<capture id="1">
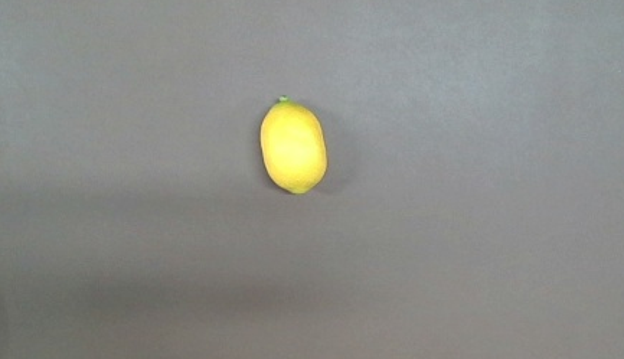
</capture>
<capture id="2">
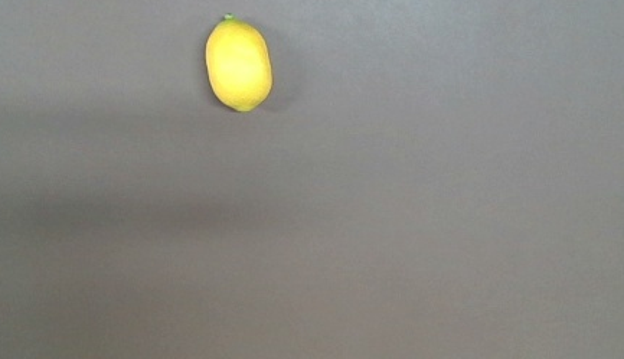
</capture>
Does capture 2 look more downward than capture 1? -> Yes
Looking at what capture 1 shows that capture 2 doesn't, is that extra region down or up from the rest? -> Up
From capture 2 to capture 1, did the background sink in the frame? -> Yes
